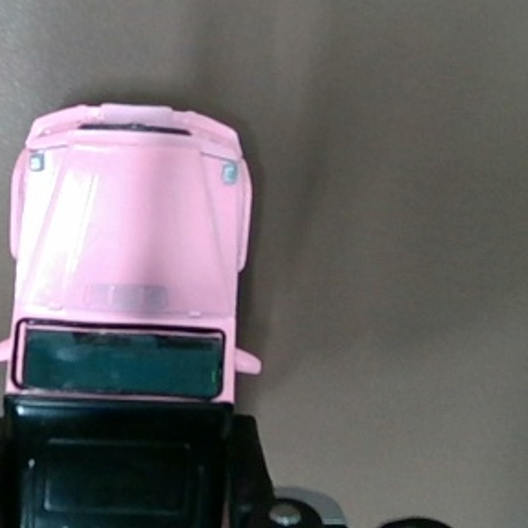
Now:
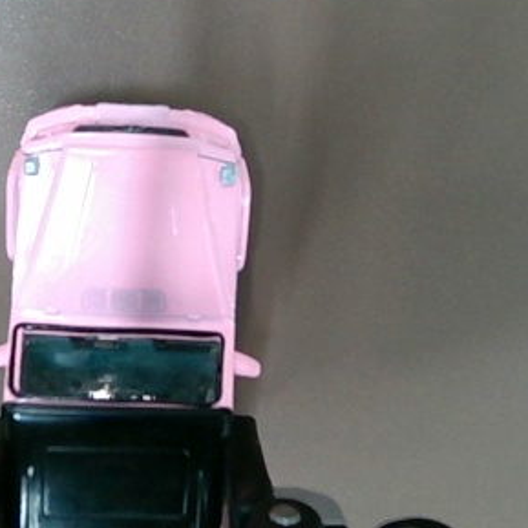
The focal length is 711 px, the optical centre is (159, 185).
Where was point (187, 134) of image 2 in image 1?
moved
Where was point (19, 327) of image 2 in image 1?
moved
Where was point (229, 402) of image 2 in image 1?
moved
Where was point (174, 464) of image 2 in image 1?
moved
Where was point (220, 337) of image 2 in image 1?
moved
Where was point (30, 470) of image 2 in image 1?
moved
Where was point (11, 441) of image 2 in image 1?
on the gripper
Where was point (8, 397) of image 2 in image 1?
moved
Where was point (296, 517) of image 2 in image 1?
on the gripper
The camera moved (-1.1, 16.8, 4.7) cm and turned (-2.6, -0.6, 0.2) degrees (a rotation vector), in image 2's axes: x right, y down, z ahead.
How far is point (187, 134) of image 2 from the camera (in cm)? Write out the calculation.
Match in image 1: it moved, so can't triangulate
Depth ≈ 14.1 cm
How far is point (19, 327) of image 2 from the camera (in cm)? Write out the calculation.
Match in image 1: it moved, so can't triangulate
Depth ≈ 13.8 cm
